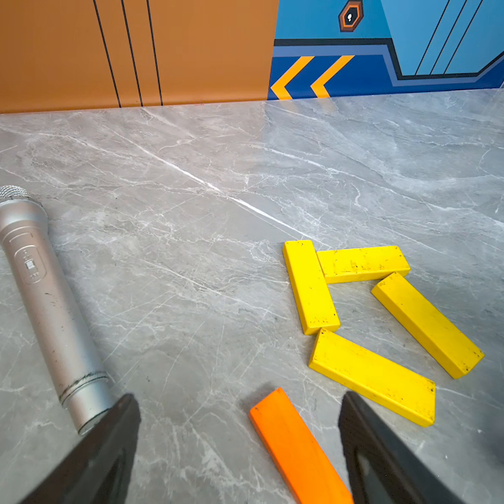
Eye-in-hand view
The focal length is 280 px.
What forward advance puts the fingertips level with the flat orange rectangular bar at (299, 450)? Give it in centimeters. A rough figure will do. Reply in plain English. The fingertips would come level with the flat orange rectangular bar at (299, 450) after a forward move of 5 centimeters.
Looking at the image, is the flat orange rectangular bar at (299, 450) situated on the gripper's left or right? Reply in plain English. The flat orange rectangular bar at (299, 450) is positioned to the gripper's right.
